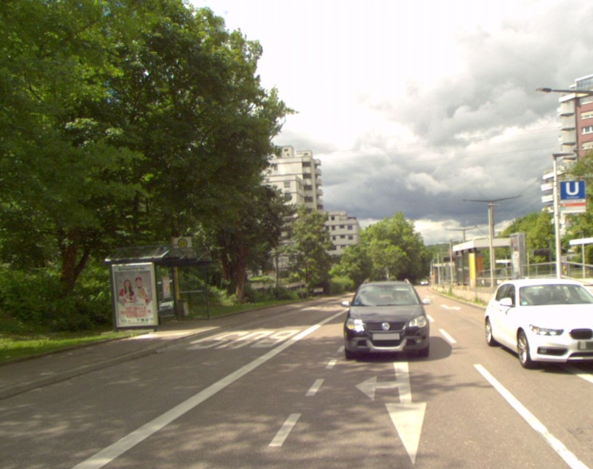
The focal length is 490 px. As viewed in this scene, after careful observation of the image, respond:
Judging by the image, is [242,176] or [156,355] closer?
[156,355]

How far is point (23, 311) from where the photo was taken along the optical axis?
1927cm

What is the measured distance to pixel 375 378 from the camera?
25.7 ft

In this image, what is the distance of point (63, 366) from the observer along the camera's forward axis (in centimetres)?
1084

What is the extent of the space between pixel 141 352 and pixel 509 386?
350 inches

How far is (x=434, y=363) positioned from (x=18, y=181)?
8.12 meters

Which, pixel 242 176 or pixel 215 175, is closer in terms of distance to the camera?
pixel 215 175

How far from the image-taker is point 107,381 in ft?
31.0

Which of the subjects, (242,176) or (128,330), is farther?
(242,176)

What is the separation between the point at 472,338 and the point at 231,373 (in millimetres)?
6332

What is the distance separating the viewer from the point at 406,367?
8.74 meters

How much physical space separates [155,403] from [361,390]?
2950 mm

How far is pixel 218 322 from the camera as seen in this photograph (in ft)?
67.9

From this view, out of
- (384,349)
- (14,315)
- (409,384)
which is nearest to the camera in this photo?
(409,384)

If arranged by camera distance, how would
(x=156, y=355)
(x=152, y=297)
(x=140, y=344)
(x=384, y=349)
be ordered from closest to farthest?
(x=384, y=349) < (x=156, y=355) < (x=140, y=344) < (x=152, y=297)

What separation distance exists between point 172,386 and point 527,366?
577 cm

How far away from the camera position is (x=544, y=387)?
6378 millimetres

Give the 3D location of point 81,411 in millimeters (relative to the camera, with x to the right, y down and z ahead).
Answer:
(-2868, 2463, 7194)

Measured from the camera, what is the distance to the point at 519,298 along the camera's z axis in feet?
29.6

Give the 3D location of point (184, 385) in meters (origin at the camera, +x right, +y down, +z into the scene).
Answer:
(-1.78, 2.55, 8.44)

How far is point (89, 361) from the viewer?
37.3ft

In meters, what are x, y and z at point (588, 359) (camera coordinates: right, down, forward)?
(4.23, 1.78, 6.38)

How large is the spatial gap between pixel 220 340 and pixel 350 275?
199ft
